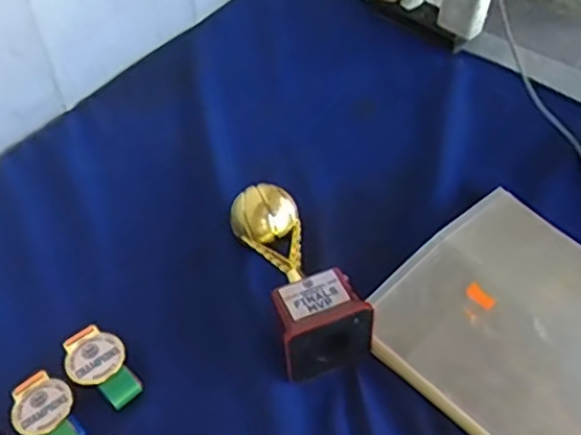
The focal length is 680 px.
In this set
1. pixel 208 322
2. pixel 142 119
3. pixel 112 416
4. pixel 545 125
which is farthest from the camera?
pixel 142 119

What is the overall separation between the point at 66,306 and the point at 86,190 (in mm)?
140

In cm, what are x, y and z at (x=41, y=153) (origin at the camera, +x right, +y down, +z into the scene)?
(-26.9, -6.9, 72.0)

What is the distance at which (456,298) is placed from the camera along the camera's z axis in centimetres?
56.5

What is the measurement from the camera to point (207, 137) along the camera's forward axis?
0.714m

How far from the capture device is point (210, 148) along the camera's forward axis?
70.4 cm

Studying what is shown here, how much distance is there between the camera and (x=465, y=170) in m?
0.675

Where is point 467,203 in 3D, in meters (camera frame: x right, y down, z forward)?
(0.172, -0.013, 0.669)

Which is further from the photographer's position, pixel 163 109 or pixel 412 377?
pixel 163 109

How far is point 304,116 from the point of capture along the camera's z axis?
71.7 centimetres

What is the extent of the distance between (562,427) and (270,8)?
585 millimetres

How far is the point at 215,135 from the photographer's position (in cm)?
71.3

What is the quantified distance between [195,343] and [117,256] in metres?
0.127

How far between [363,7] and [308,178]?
9.92 inches

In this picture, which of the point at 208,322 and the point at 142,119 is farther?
the point at 142,119

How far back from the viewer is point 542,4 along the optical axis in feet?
5.934

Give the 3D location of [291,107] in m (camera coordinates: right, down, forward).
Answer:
(0.000, -0.116, 0.723)

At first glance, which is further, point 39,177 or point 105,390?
point 39,177

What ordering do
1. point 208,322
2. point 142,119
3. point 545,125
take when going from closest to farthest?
1. point 208,322
2. point 545,125
3. point 142,119

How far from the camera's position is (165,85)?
2.549 feet

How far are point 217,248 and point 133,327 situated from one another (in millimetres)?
105

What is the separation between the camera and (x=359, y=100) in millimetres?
715

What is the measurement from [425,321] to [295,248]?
0.125 metres
